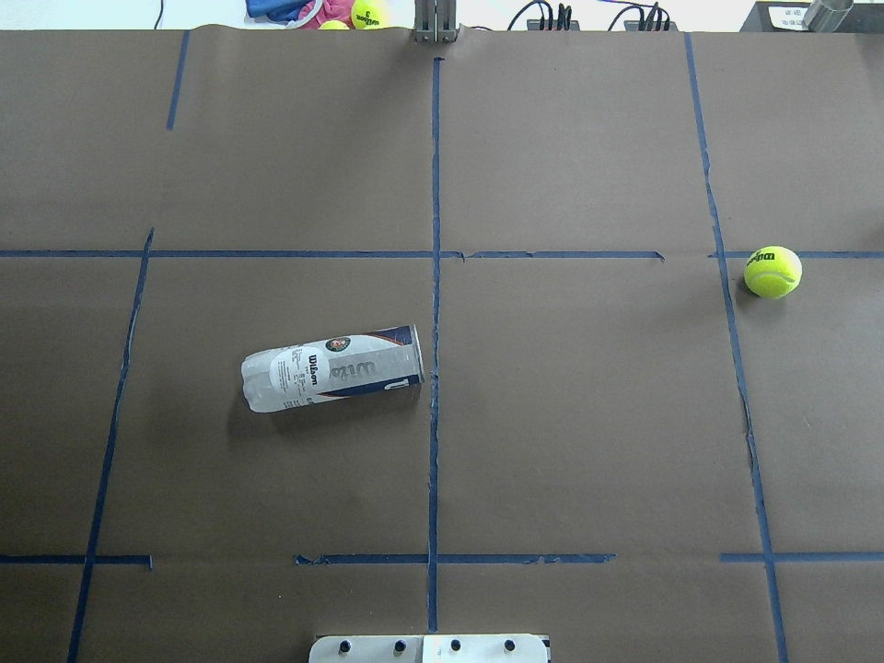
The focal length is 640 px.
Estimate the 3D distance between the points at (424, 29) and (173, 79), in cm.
39.6
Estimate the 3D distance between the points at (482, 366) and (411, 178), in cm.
30.4
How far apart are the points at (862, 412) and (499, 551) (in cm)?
49.8
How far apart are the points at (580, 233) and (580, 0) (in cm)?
56.4
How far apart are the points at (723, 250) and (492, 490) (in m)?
0.46
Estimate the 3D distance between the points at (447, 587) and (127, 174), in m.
0.73
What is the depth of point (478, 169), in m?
0.94
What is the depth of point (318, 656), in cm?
70.5
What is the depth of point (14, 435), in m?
0.80
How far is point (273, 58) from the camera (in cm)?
102.0
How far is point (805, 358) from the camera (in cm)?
84.8
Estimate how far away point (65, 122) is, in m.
0.97
